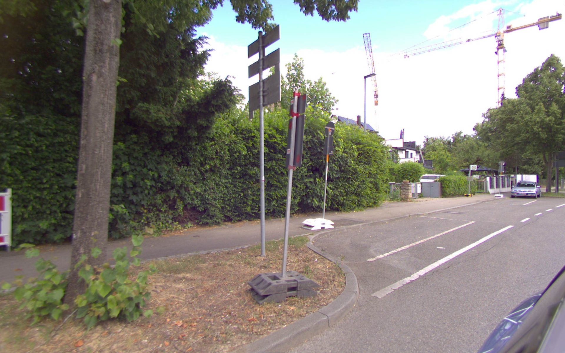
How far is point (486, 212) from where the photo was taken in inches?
508

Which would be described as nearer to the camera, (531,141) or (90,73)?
(90,73)

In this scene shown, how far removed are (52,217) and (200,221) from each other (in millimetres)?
3294

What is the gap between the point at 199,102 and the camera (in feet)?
21.2

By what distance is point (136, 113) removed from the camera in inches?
228

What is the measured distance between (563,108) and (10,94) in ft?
117

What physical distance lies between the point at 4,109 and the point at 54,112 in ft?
2.68

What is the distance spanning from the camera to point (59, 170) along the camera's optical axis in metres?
5.55

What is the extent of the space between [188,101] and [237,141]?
234cm

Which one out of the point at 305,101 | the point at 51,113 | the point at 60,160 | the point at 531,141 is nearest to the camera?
the point at 305,101

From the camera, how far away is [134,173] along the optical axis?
6502 millimetres

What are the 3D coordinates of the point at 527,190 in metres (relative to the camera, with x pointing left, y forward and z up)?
(-20.83, 24.43, -1.40)

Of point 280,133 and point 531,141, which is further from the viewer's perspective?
point 531,141

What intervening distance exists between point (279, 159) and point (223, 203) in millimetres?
2261

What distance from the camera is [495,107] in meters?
59.2

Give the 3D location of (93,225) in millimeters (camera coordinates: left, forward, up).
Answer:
(3713, 5856, -1005)

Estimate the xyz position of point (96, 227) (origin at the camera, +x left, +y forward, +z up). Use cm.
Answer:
(370, 592, -106)

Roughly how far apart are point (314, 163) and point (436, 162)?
159 feet

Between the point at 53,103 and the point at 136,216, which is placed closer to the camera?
the point at 53,103

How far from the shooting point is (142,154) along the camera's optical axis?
665 centimetres

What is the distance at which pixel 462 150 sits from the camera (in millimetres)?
32589

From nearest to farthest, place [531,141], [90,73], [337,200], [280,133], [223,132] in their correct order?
[90,73], [223,132], [280,133], [337,200], [531,141]

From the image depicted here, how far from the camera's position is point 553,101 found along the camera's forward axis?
88.9 feet
